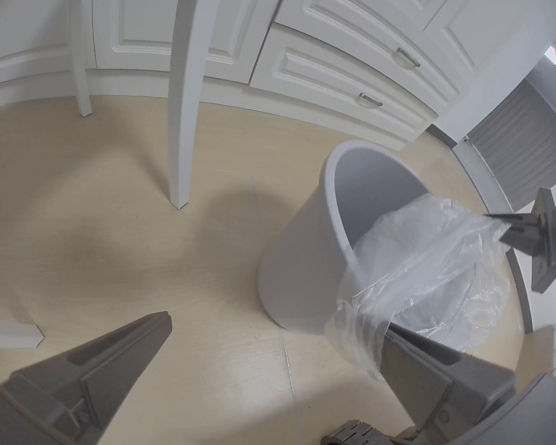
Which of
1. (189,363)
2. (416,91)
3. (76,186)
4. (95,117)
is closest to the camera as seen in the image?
(189,363)

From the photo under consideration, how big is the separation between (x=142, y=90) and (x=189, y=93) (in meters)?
0.43

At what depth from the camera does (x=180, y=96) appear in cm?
16.7

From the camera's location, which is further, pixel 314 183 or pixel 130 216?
pixel 314 183

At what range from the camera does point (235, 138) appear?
48.5 cm

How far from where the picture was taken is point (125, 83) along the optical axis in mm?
375

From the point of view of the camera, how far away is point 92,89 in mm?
344

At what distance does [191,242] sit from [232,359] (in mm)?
201

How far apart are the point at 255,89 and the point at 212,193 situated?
0.35 m

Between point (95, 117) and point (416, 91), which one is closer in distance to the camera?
point (95, 117)

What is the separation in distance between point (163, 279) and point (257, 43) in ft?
1.77

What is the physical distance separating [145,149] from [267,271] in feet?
1.18

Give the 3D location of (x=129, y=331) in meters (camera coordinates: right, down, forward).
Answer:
(-0.057, 0.043, 0.061)

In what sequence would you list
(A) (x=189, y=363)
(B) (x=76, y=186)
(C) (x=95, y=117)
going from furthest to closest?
(C) (x=95, y=117) > (B) (x=76, y=186) > (A) (x=189, y=363)

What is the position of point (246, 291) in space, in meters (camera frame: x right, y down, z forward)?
(-0.051, 0.116, 0.331)

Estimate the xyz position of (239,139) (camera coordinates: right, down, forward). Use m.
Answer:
(-0.096, -0.211, 0.490)

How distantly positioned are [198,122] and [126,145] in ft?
0.62

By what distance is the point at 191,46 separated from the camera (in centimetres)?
12.6

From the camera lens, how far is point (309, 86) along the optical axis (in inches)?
20.47

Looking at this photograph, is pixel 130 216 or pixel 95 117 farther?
pixel 95 117

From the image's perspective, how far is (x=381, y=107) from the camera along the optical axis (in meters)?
0.63

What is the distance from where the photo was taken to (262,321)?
0.32m

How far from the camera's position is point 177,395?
0.699 feet
